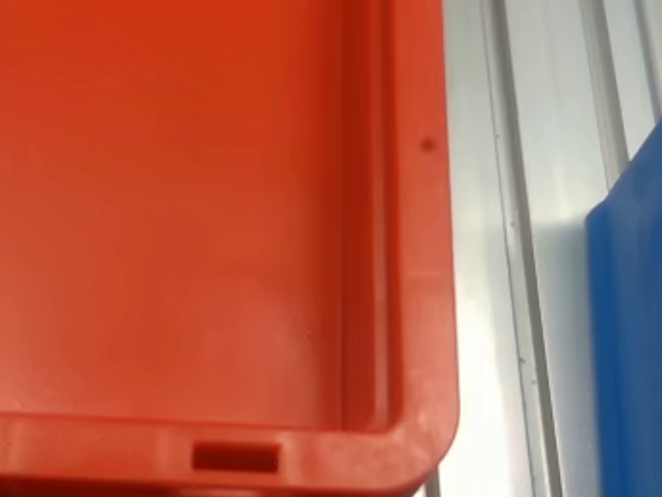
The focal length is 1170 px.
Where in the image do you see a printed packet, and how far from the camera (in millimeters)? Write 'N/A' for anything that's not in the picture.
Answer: N/A
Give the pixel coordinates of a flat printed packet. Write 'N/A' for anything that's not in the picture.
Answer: N/A
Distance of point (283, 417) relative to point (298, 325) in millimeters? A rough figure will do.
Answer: 31 mm
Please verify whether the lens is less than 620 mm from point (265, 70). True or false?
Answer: True
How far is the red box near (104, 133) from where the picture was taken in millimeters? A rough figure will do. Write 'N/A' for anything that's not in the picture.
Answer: 407 mm
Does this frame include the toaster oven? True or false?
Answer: False
